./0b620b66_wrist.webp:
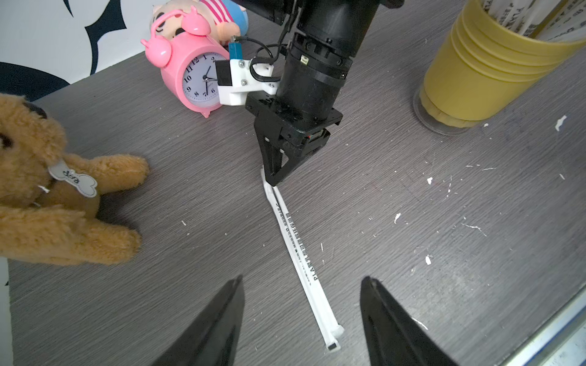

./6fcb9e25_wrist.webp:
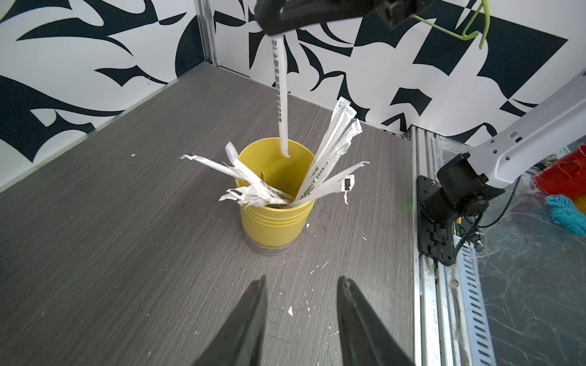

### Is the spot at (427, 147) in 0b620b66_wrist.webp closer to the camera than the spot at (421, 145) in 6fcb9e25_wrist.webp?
Yes

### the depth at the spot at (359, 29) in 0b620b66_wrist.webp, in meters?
0.159

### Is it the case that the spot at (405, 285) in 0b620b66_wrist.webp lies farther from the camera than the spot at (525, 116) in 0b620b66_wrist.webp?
No

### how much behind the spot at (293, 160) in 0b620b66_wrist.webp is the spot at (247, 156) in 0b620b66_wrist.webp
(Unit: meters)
0.116

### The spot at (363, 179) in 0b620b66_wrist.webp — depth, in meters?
0.307

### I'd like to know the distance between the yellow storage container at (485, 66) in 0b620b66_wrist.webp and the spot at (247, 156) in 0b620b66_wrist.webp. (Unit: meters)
0.315

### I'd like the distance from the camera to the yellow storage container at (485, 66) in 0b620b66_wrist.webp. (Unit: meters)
0.221

